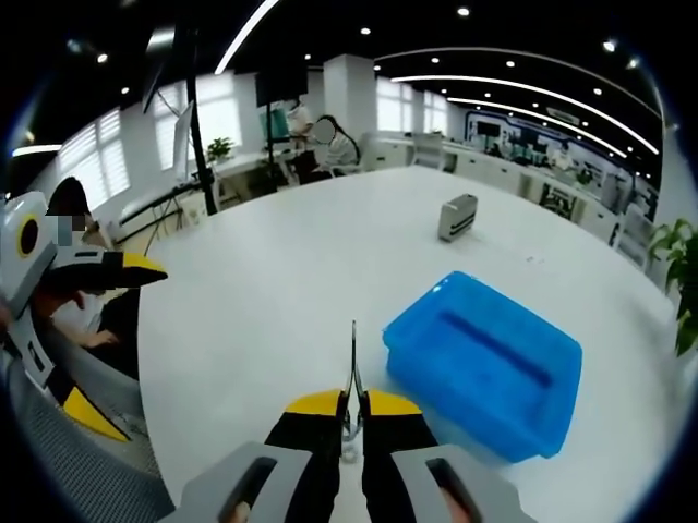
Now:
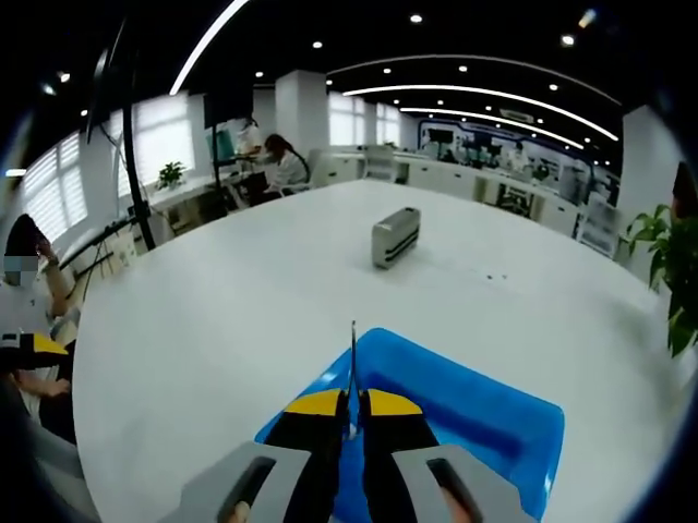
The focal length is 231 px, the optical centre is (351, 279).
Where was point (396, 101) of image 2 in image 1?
[444, 91]
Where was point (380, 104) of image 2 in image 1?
[427, 92]
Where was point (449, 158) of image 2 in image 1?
[496, 152]
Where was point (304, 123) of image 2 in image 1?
[353, 107]
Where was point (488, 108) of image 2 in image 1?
[534, 105]
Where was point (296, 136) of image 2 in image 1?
[344, 119]
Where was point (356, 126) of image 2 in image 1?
[403, 113]
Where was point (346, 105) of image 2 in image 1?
[394, 91]
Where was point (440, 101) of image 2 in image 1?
[487, 94]
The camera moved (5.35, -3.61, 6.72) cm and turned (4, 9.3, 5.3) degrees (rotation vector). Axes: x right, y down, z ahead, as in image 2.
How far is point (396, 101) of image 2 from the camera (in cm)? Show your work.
Match in image 1: (444, 91)
Lens distortion: too large to triangulate
Depth ≈ 489.1 cm
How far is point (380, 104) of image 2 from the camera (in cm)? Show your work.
Match in image 1: (427, 92)
Lens distortion: too large to triangulate
Depth ≈ 478.7 cm
